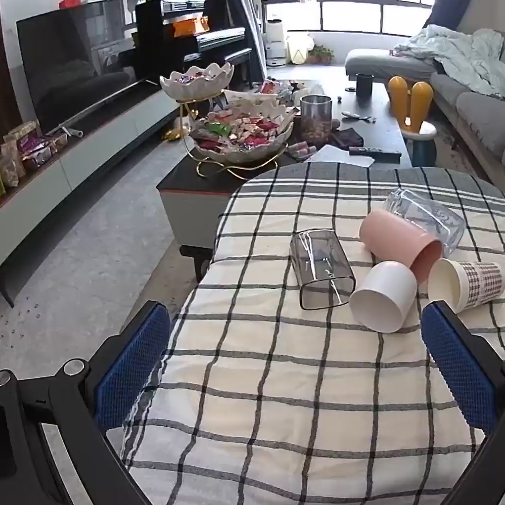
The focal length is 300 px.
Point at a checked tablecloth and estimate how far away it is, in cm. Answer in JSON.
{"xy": [299, 376], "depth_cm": 29.3}
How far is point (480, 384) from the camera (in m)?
0.060
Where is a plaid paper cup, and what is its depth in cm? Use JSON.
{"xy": [467, 280], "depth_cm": 30.6}
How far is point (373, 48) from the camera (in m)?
4.041
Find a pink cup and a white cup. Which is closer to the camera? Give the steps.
Pink cup: pixel (400, 240), depth ≈ 36.9 cm
White cup: pixel (383, 295), depth ≈ 30.0 cm
Depths: 30.0 < 36.9
Closer: white cup
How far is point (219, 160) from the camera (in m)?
0.735
